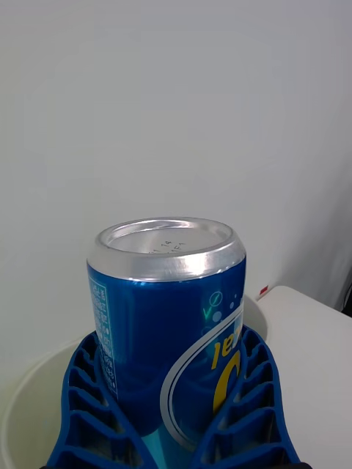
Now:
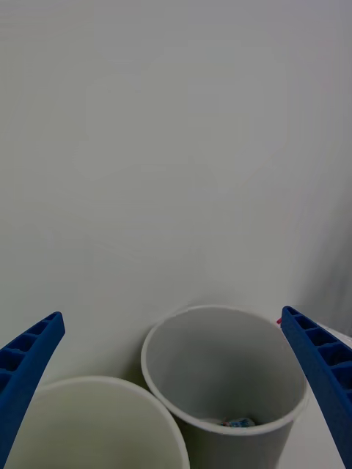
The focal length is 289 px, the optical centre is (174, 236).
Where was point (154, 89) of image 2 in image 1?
[149, 121]
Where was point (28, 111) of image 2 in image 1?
[57, 154]
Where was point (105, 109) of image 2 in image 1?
[112, 142]
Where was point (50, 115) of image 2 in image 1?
[72, 154]
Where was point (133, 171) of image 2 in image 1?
[133, 185]
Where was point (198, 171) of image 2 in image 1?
[186, 178]
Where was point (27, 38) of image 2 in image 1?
[55, 104]
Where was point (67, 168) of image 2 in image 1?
[85, 189]
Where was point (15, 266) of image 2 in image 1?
[51, 261]
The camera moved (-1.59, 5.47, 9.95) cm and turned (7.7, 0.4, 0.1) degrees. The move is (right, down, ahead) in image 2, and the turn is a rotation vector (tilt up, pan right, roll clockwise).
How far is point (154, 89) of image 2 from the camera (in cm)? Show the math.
In image 1: (149, 121)
Lens distortion: small
Without the rotation = (149, 121) rotated by (-7.7, -0.4, -0.1) degrees = (148, 164)
Shift in y = 164 - 89 = 75 px
Pixels from centre = 164 - 236 = -72 px
Depth = (focal length * move down - pixels from centre * move ahead) / shift = (289 * 5.47 - (-72) * 9.95) / 75 = (1580.83 - (-716.4)) / 75 = 2297.23 / 75 = 30.6 cm
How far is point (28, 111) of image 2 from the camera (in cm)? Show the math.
In image 1: (57, 154)
Lens distortion: small
Without the rotation = (57, 154) rotated by (-7.7, -0.4, -0.1) degrees = (58, 195)
Shift in y = 195 - 111 = 84 px
Pixels from centre = 195 - 236 = -41 px
Depth = (focal length * move down - pixels from centre * move ahead) / shift = (289 * 5.47 - (-41) * 9.95) / 84 = (1580.83 - (-407.95)) / 84 = 1988.78 / 84 = 23.7 cm
